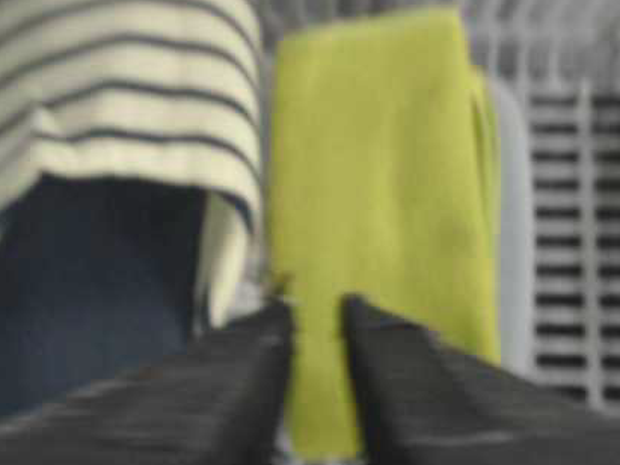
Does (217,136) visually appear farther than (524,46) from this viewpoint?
No

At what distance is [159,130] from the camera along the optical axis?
31.1cm

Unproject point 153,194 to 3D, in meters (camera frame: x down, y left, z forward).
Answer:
(-0.013, 0.055, 0.340)

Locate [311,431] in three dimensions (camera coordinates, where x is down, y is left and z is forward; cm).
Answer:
(6.5, 0.0, 31.1)

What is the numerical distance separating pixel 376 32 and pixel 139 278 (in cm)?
12.2

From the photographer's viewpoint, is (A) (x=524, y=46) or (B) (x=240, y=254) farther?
(A) (x=524, y=46)

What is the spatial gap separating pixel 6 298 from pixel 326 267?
10.8cm

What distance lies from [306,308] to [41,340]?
0.09m

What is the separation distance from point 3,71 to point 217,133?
0.250 ft

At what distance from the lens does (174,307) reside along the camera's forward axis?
1.072ft

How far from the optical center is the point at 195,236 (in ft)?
1.10

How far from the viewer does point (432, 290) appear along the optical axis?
31.6 centimetres

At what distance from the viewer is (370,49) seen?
0.35 meters

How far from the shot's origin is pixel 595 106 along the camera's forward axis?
1.562 feet

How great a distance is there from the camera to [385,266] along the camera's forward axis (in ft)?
1.06

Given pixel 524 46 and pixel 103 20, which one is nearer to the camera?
pixel 103 20

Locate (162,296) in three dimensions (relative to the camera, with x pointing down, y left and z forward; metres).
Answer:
(0.022, 0.050, 0.328)

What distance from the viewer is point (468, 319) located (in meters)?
0.31

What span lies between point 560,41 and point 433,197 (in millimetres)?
170

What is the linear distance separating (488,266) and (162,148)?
0.11 m

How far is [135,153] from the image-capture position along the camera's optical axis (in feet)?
1.00
